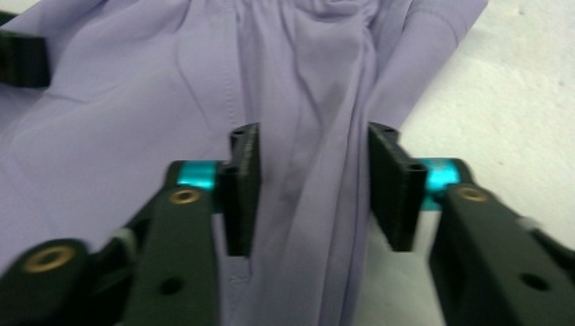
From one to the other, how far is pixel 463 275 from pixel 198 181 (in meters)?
0.065

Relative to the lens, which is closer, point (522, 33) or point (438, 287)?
point (438, 287)

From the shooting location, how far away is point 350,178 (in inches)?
3.64

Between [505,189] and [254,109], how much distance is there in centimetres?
9.0

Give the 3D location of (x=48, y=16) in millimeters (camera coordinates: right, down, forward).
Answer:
(-114, -70, 140)

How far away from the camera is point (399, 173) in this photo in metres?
0.074

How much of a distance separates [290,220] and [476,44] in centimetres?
11.1

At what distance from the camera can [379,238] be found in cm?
9.1

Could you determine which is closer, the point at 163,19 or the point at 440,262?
the point at 440,262

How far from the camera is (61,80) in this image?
0.445 feet

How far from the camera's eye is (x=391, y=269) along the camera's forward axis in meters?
0.095

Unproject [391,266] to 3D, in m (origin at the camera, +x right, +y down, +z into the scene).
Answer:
(0.034, 0.034, 0.095)

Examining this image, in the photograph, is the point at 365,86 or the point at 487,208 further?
the point at 365,86

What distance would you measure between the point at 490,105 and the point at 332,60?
64 millimetres

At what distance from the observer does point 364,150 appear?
94mm

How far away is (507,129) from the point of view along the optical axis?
0.107 m

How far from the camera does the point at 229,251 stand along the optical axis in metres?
0.081

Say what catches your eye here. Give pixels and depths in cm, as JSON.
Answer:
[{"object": "fabric", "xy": [312, 189], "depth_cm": 9.0}]
